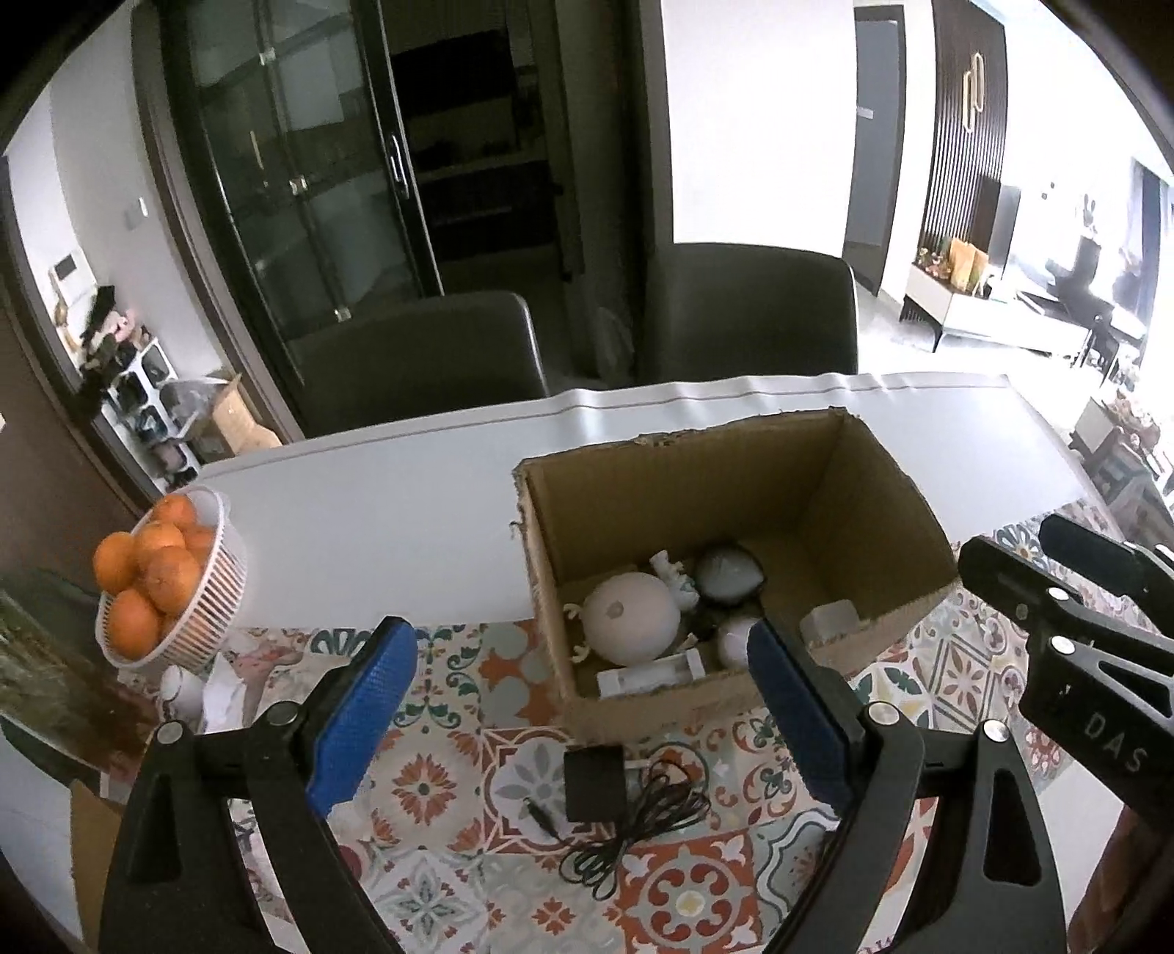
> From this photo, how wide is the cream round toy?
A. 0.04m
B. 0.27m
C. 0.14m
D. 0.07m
D.
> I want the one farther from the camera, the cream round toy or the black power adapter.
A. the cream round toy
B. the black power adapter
A.
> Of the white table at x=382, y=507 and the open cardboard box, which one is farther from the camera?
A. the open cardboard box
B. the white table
B.
